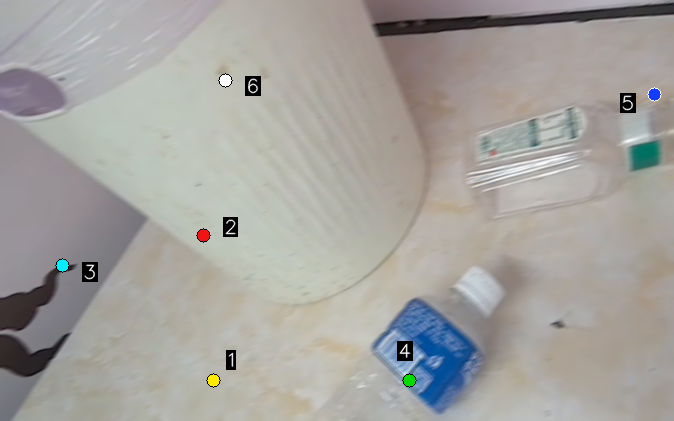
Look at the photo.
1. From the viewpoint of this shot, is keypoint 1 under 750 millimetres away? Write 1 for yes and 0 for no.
1
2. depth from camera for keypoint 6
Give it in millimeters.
I'd estimate 317 millimetres.
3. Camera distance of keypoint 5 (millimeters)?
It's 420 millimetres away.
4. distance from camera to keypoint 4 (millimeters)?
I'd say 318 millimetres.
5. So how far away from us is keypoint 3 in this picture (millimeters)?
About 706 millimetres.
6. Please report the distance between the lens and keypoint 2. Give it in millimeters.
Approximately 404 millimetres.
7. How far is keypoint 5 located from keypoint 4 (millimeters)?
Roughly 300 millimetres in a straight line.
